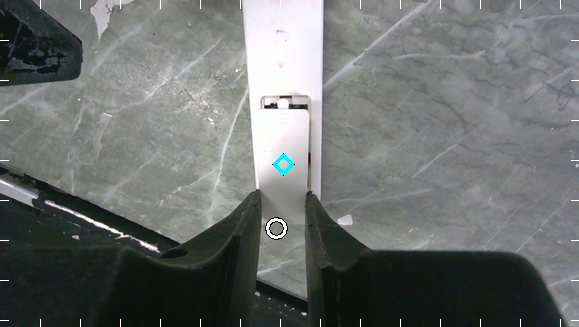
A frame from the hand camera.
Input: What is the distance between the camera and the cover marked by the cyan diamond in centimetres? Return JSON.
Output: {"estimate_cm": 14.0}
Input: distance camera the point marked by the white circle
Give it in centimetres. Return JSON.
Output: {"estimate_cm": 19.5}
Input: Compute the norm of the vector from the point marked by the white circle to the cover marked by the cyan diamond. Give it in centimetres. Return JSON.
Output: {"estimate_cm": 7.0}
